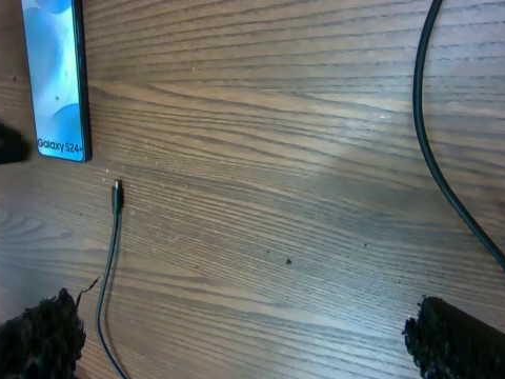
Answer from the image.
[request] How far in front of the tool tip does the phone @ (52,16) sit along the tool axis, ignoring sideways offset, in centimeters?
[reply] 27.3 centimeters.
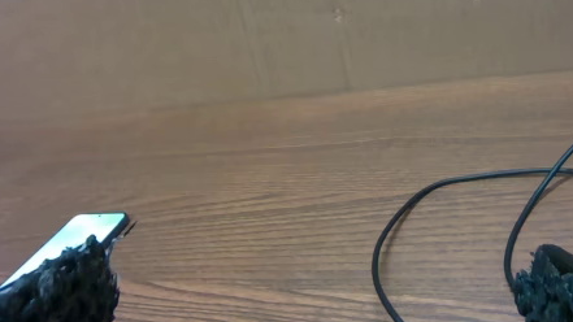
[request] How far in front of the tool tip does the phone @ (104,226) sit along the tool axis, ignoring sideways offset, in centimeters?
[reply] 27.9 centimeters.
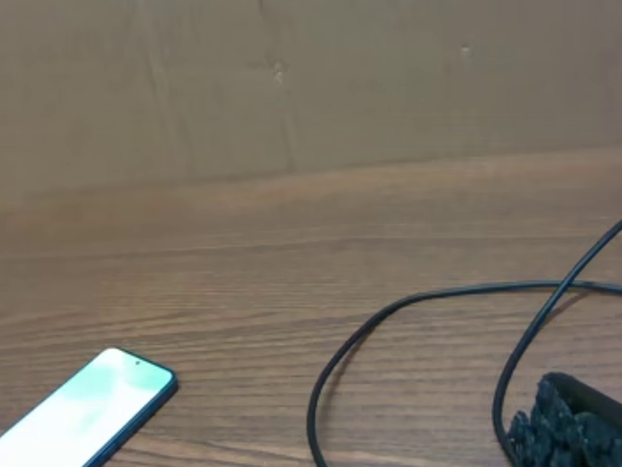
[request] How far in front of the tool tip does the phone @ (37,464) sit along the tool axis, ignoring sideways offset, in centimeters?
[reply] 16.3 centimeters.
